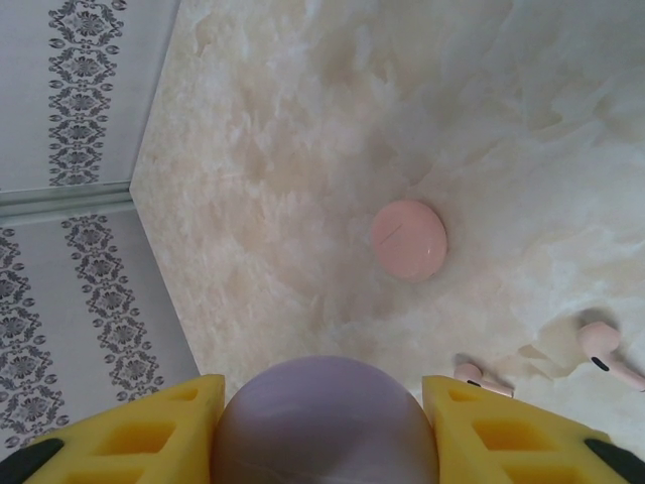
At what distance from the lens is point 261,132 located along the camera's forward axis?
0.346m

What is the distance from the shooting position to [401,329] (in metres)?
0.271

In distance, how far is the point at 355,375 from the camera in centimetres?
8.2

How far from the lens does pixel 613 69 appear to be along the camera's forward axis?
0.514ft

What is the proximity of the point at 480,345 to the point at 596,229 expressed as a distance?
9.0 cm

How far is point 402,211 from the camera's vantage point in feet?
0.748

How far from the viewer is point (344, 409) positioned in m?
0.076

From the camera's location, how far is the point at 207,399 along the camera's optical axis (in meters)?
0.078

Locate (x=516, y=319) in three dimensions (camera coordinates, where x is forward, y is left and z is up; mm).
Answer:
(208, -102, -38)

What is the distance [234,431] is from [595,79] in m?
0.187

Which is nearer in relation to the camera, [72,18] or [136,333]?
[72,18]

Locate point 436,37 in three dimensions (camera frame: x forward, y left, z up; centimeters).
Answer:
(20.9, -6.1, 11.1)

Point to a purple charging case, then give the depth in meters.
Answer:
(323, 429), 0.074 meters

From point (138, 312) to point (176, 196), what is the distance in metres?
0.253

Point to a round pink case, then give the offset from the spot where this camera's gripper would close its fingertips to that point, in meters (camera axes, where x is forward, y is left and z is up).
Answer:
[408,239], offset (0.134, -0.049, 0.039)

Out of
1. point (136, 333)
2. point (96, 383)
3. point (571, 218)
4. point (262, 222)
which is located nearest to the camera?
point (571, 218)

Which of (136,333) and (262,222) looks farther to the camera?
(136,333)

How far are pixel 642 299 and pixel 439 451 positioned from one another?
0.142m

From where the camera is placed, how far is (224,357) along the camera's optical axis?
51.1 cm
